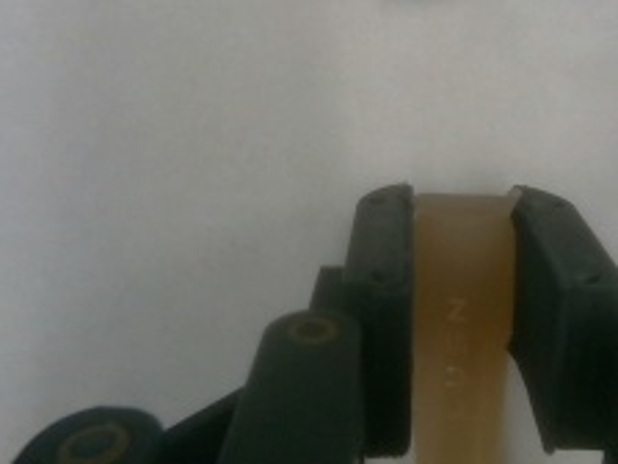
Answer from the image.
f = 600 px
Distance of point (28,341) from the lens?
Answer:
12.3 cm or so.
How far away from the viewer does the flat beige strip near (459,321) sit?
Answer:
Estimated at 8.3 cm.
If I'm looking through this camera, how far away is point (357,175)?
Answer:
Depth: 11.5 cm.
